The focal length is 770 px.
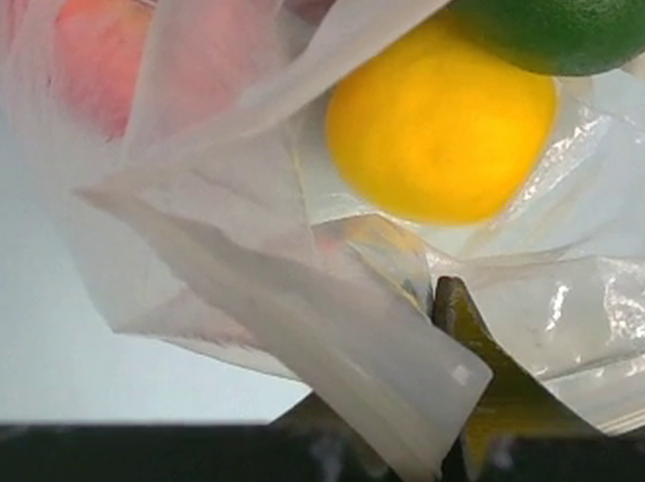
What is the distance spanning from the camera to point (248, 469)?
1.39 inches

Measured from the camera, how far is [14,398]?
0.951 ft

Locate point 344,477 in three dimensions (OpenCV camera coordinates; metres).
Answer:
(0.001, 0.012, 0.042)

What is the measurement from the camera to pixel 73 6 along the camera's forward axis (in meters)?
0.145

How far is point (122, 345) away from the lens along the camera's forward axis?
0.294 meters

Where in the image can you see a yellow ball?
(440,118)

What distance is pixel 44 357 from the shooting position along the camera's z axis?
289mm

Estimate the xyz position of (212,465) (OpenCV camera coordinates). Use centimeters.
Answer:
(-0.5, 1.0, 3.6)

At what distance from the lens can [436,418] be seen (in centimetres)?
8.4

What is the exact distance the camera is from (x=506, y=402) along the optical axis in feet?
0.287

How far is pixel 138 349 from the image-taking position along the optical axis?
29.6cm
